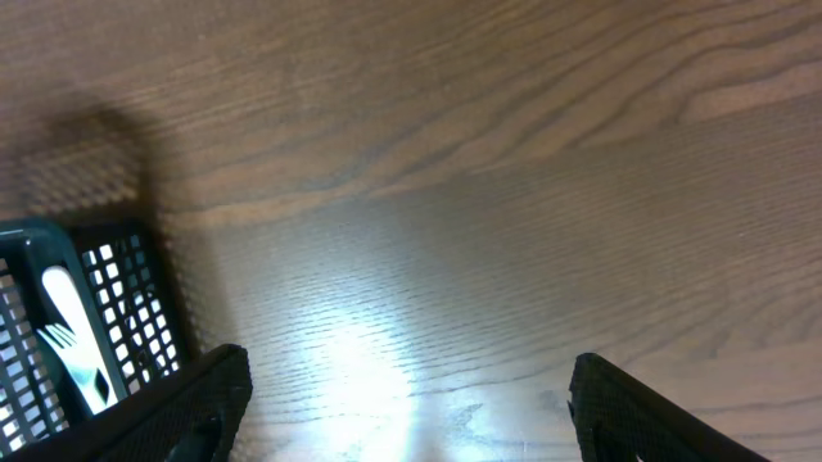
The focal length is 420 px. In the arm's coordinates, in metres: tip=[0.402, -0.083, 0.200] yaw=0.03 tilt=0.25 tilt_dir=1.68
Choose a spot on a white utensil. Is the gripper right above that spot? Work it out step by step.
White utensil: pixel (58, 282)
Going straight down, the gripper lands at: (414, 226)
Error right in the picture ~ -0.269 m
Error up in the picture ~ -0.045 m
Picture right, in the arm's axes = (cos(yaw), sin(yaw)) = (cos(0.03), sin(0.03)) = (1.000, 0.030)
Picture up, in the arm's axes = (-sin(yaw), cos(yaw)) = (-0.030, 1.000)
Move = error right * picture right + error up * picture up = -0.269 * (1.000, 0.030) + (-0.045) * (-0.030, 1.000) = (-0.268, -0.053) m
Target = tip + move = (0.402, -0.083) + (-0.268, -0.053) = (0.134, -0.136) m
Length of the move = sqrt((-0.268)**2 + (-0.053)**2) = 0.273 m
Lined up (within 0.02 m)? 0.273 >= 0.02, so no
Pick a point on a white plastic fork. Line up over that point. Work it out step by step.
White plastic fork: pixel (61, 339)
Going straight down, the gripper lands at: (414, 226)
Error right in the picture ~ -0.273 m
Error up in the picture ~ -0.090 m
Picture right, in the arm's axes = (cos(yaw), sin(yaw)) = (cos(0.03), sin(0.03)) = (1.000, 0.030)
Picture up, in the arm's axes = (-sin(yaw), cos(yaw)) = (-0.030, 1.000)
Move = error right * picture right + error up * picture up = -0.273 * (1.000, 0.030) + (-0.090) * (-0.030, 1.000) = (-0.270, -0.098) m
Target = tip + move = (0.402, -0.083) + (-0.270, -0.098) = (0.132, -0.181) m
Length of the move = sqrt((-0.270)**2 + (-0.098)**2) = 0.287 m
Lined up before the move (within 0.02 m)? 0.287 >= 0.02, so no
